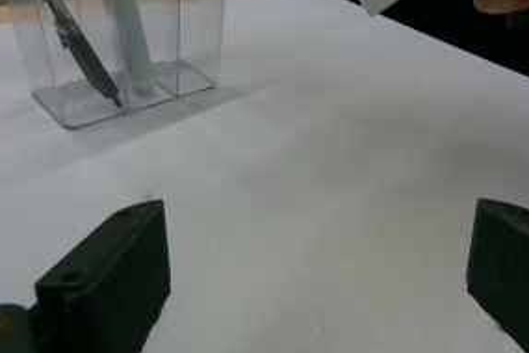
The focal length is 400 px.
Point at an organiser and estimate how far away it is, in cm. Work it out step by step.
Position in the image: (119, 28)
Endpoints: (21, 49), (219, 49)
Size in pixels = 219 - 21 = 198 px
Physical size ≈ 13.0 cm
Depth = focal length × physical size / size in pixels = 400 × 13.0 / 198 = 26.3 cm
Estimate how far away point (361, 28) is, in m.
0.52
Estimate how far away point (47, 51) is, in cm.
22.1
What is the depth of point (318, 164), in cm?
28.1
